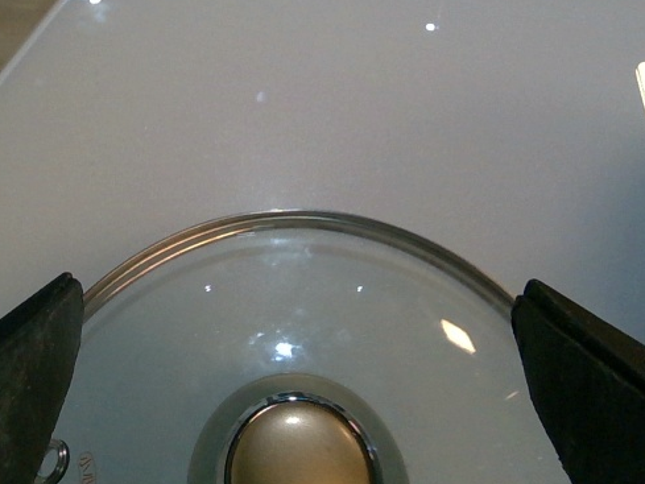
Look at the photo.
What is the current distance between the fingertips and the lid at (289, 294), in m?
0.144m
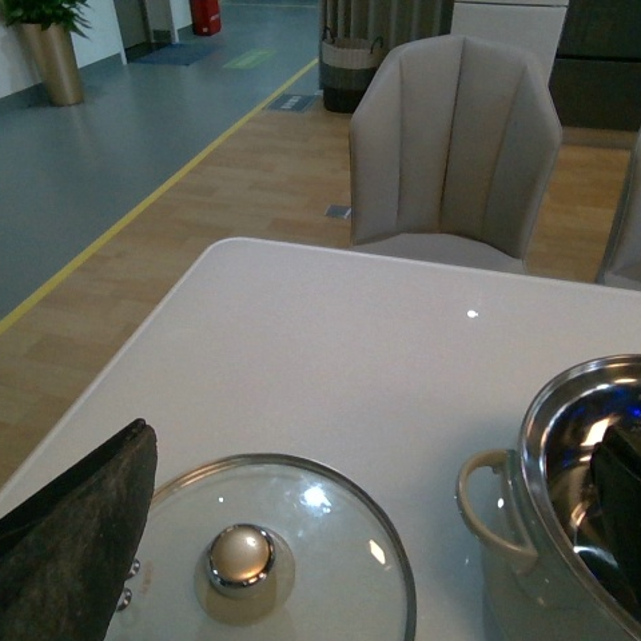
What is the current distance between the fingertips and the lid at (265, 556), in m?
0.279m
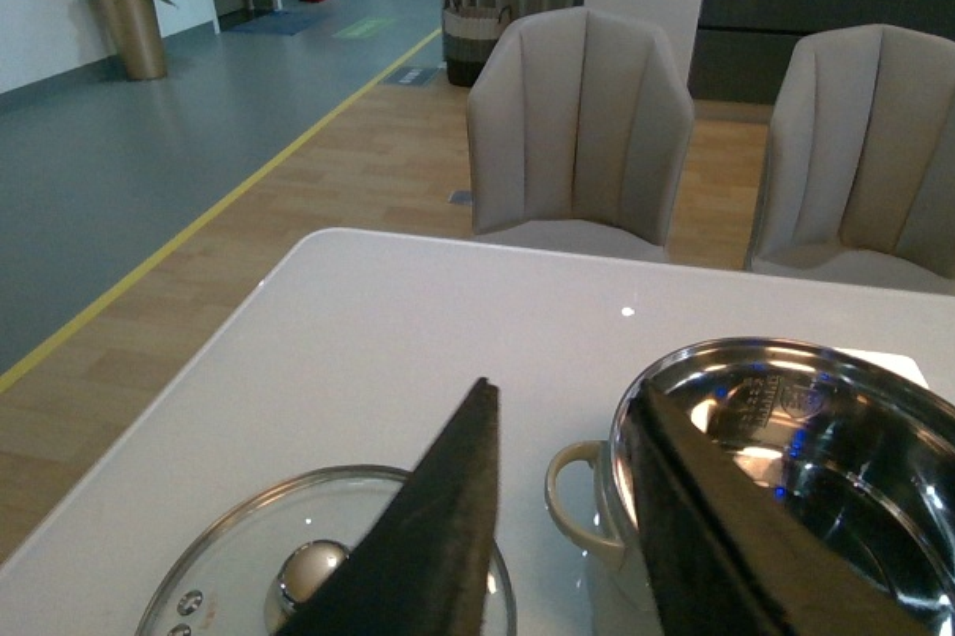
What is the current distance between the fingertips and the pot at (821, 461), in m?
0.399m
